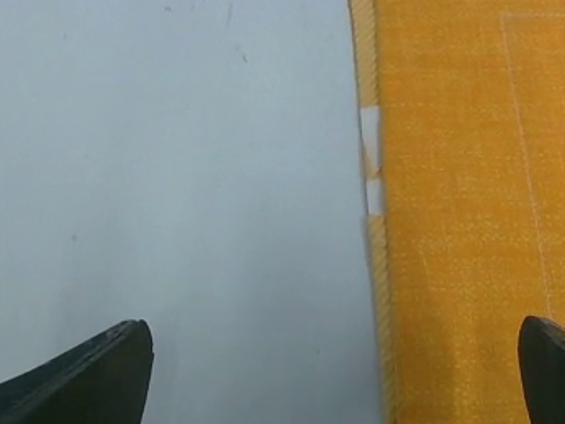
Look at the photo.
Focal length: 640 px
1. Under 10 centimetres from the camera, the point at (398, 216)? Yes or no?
no
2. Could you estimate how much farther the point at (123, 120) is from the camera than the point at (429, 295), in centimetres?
about 3.9 centimetres
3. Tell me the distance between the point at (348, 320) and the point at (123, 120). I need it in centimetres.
about 10.4 centimetres
